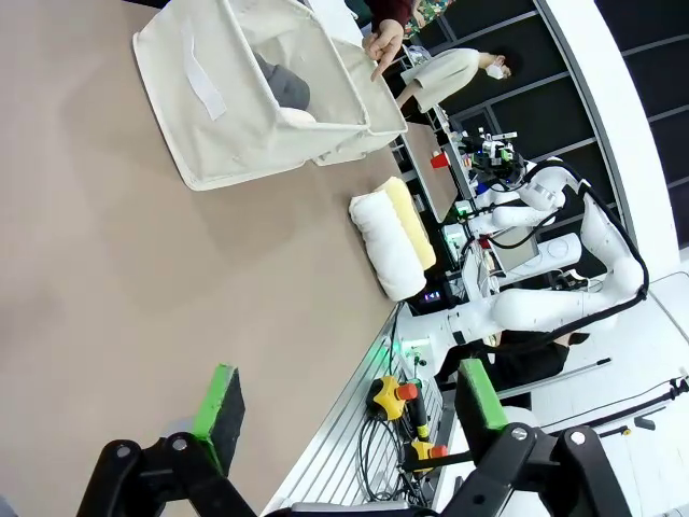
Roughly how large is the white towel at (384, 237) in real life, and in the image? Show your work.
Physical size ≈ 20.5 cm
Opposite edges: (365, 195), (410, 295)
Size in the image = √((410 - 365)² + (295 - 195)²) = 110 px
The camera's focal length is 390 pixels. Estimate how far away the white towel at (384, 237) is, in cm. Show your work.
Distance from the camera = focal length · physical size / size in the image = 390 · 20.5 / 110 = 72.7 cm
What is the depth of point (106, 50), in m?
0.320
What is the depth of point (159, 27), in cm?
34.5
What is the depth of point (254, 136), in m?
0.352
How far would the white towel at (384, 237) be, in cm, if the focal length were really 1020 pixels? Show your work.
Distance from the camera = focal length · physical size / size in the image = 1020 · 20.5 / 110 = 190.1 cm
